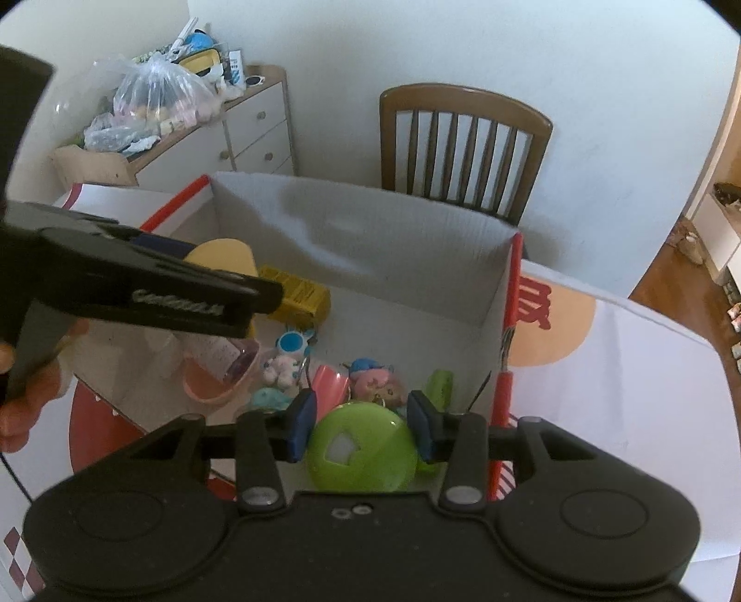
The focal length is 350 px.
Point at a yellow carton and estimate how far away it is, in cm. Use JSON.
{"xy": [304, 308], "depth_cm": 27.1}
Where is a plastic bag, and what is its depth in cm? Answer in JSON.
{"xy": [160, 92], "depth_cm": 51.1}
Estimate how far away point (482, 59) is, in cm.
64.2
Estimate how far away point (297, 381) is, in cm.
25.9
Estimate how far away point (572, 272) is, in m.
1.039
